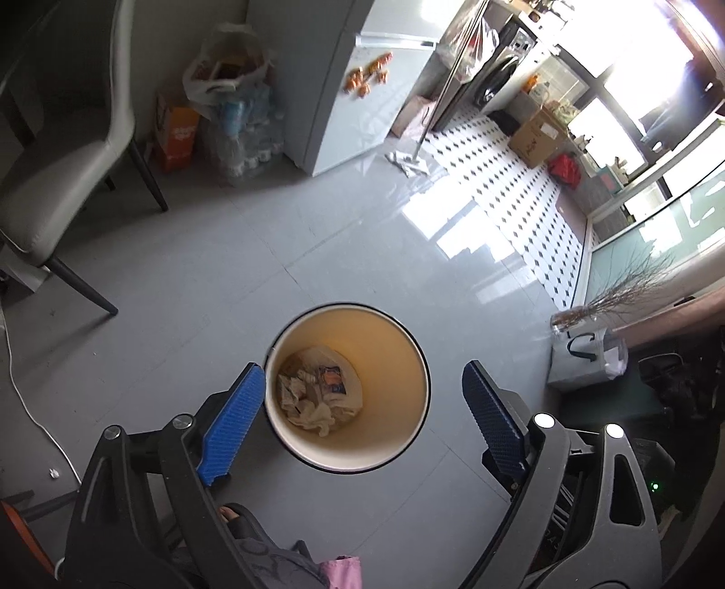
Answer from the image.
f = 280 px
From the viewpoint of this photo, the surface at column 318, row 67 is 58.8 cm away.
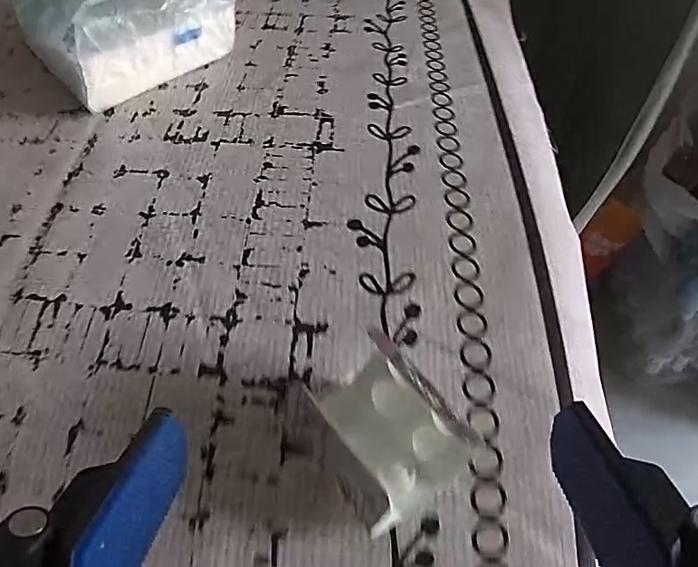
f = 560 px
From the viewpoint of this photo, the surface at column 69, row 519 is 6.8 cm away.
